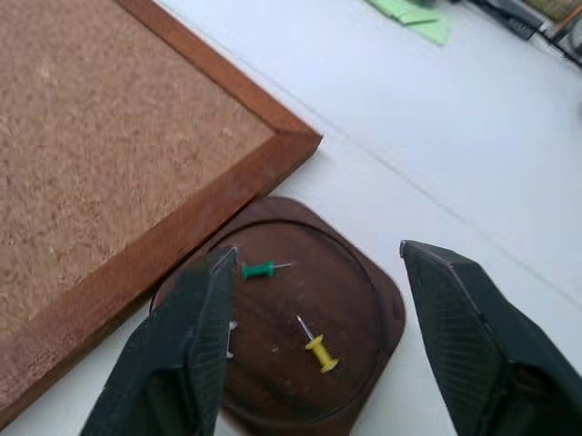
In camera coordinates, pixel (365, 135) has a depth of 22.1 cm.
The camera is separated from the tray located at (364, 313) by 15.2 cm.
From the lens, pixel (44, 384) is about 11.4 cm away.
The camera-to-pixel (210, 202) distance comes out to 15.6 cm.
